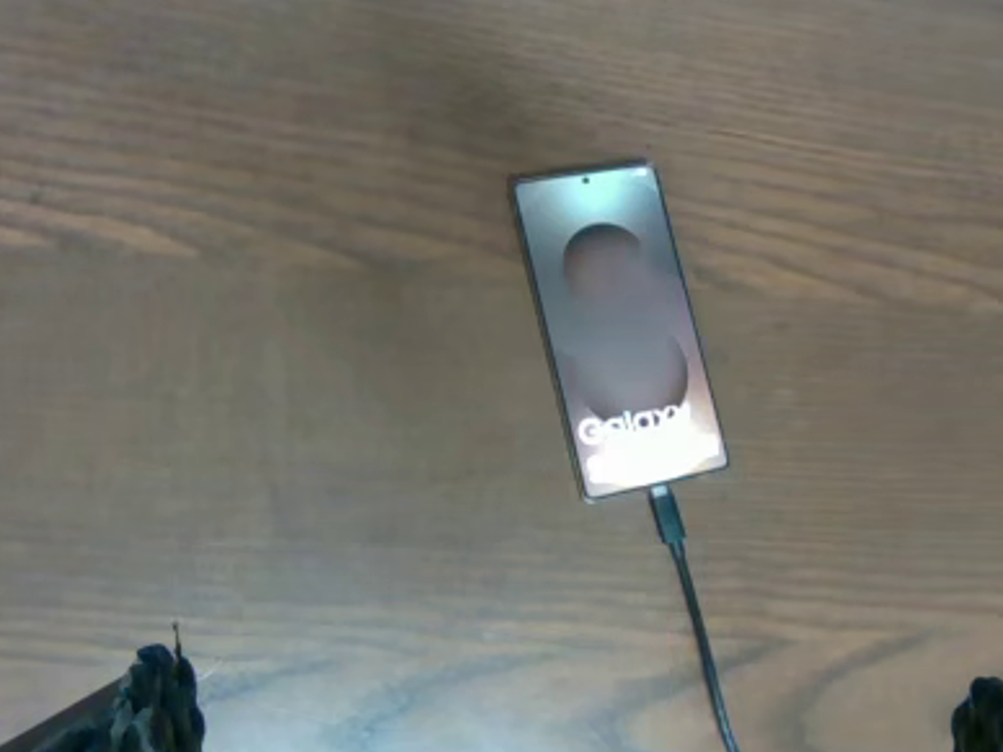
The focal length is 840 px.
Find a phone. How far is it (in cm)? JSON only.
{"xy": [603, 270], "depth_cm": 42.1}
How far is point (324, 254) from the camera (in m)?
0.397
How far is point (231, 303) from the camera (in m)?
0.384
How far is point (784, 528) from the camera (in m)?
0.432
